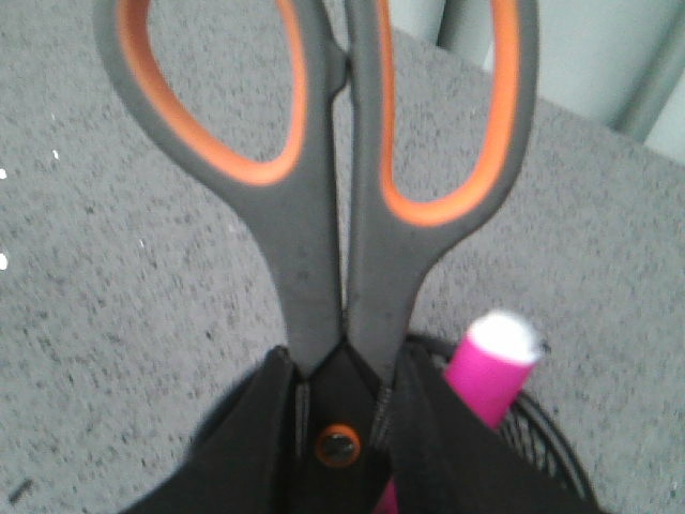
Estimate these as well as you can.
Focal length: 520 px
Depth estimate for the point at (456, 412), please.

86 millimeters

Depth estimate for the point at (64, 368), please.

218 millimeters

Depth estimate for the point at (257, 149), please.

305 millimeters

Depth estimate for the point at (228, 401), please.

120 millimeters

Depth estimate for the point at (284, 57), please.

361 millimeters

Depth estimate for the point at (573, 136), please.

336 millimeters

